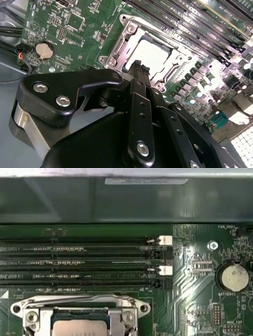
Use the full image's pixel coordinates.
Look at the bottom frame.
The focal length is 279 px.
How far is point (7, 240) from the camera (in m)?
0.204
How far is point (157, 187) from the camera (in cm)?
11.1
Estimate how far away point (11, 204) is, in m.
0.150
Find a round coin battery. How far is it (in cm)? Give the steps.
Location: (233, 277)
Endpoints: (231, 261), (231, 291)
Apparent span = 291 - 261 = 30 px
True span ≈ 2.2 cm
Distance from the camera = focal length × true span / apparent span = 279 × 2.2 / 30 = 20.5 cm
